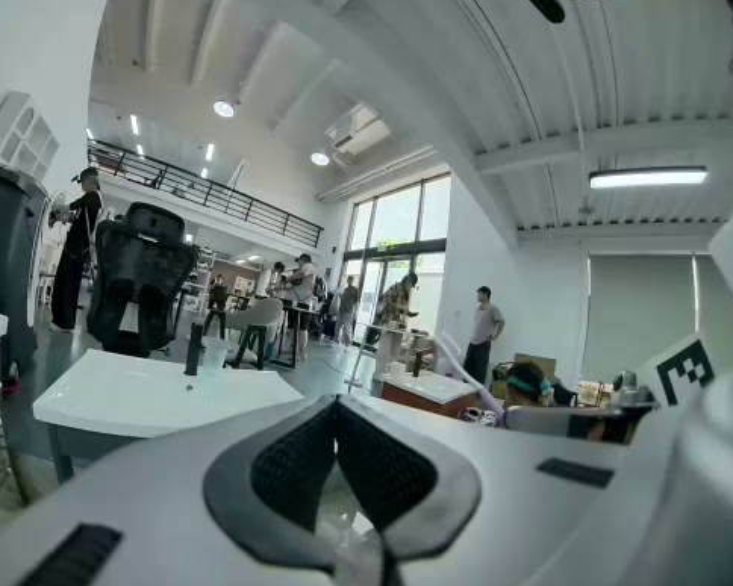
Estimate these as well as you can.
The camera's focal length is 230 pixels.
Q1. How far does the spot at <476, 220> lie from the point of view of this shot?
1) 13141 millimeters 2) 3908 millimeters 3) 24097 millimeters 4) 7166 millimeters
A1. 2

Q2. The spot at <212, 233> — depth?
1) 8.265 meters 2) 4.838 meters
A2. 2

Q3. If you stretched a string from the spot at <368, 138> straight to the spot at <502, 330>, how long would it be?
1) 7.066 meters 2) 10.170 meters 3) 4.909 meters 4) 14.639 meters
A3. 3

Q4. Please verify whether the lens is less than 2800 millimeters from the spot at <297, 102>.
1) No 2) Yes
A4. 1

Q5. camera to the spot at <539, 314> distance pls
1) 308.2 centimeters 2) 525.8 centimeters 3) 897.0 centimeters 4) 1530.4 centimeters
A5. 1

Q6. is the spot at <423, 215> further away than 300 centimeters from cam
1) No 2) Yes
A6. 2

